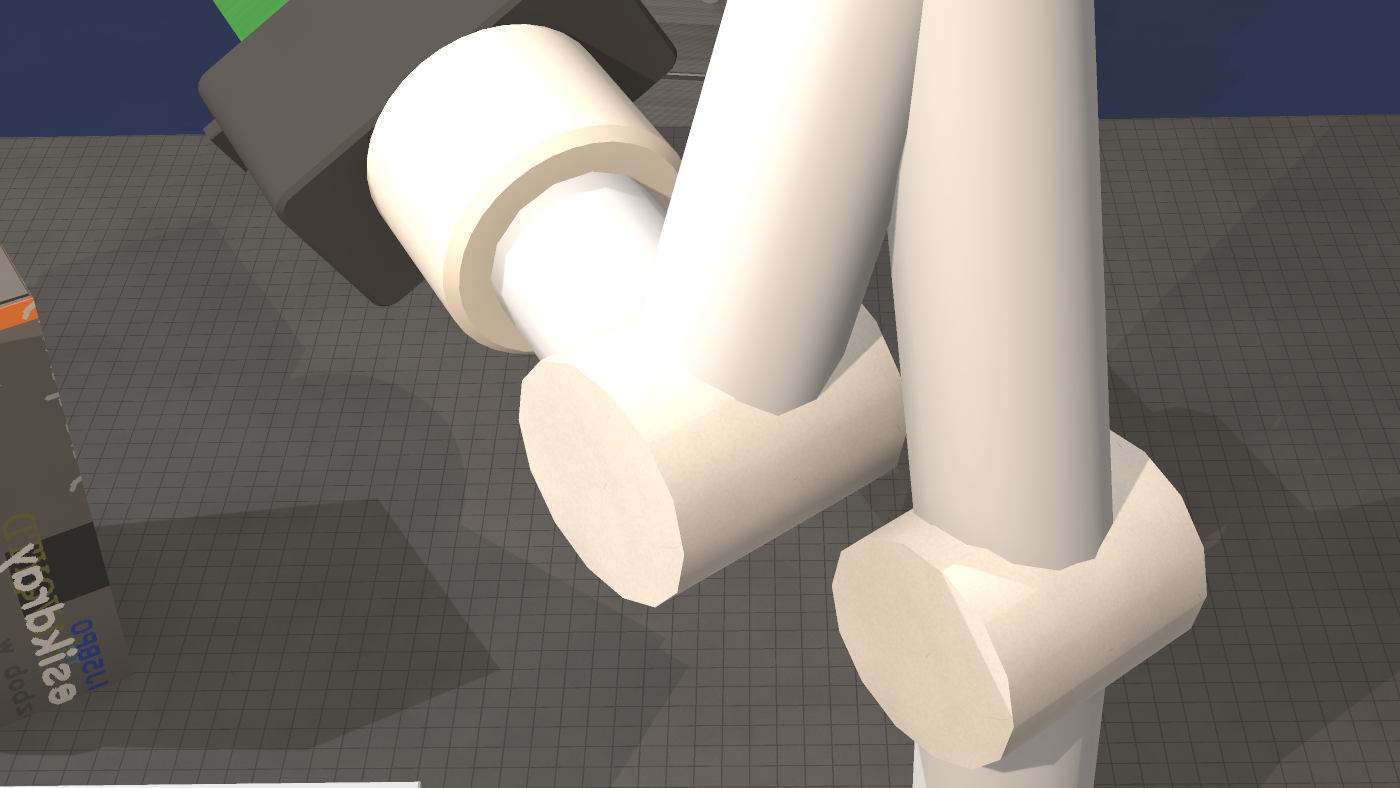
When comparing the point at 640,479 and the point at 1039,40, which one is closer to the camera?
the point at 1039,40

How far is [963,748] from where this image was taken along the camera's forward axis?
19.99 inches

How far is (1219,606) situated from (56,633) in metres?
0.39

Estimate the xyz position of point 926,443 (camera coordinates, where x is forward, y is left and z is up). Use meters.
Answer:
(0.485, -0.051, -0.011)

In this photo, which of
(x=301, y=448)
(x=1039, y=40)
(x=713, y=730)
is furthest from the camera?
(x=301, y=448)

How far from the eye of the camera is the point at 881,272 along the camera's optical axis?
0.91 meters

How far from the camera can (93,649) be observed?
720 millimetres

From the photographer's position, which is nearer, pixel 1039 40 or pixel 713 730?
pixel 1039 40

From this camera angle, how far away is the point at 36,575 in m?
0.69

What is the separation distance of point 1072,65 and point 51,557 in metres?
0.40

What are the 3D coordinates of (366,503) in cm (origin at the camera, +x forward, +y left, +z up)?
(80.4, 12.4, -4.1)

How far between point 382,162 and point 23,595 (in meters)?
0.23

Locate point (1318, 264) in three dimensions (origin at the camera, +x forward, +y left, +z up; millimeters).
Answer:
(908, -259, 54)

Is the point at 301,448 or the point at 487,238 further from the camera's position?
the point at 301,448

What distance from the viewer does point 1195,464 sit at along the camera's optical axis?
807 mm

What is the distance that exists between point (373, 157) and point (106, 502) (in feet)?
1.01

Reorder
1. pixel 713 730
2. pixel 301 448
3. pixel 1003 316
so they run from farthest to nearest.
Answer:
1. pixel 301 448
2. pixel 713 730
3. pixel 1003 316

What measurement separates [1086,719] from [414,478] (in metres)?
0.36

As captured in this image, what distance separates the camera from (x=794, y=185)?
0.44 metres

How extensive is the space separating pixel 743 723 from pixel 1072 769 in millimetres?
194

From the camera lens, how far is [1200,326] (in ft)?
2.87

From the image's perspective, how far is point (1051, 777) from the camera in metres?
0.53

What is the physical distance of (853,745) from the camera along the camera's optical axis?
70.1 cm
